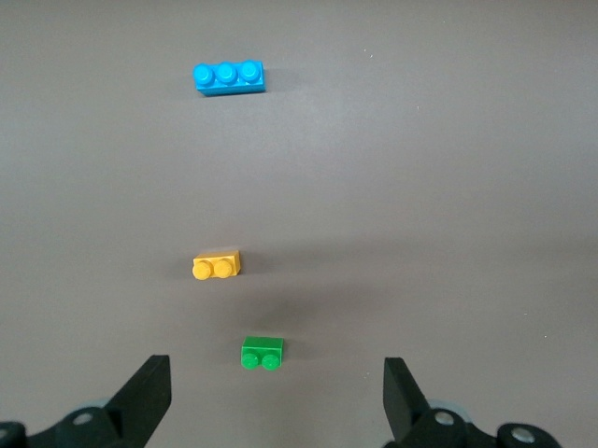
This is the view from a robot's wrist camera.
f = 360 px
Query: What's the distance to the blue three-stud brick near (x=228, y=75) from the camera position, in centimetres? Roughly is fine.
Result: Approximately 50 cm.
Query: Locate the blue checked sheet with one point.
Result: I'd need a view that shows the blue checked sheet, and this one doesn't.
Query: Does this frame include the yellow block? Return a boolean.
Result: true
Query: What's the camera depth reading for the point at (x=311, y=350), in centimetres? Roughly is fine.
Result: 61 cm or so.
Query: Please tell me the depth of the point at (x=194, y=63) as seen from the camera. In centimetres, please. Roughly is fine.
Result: Close to 53 cm.
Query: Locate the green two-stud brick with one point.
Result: (x=262, y=353)
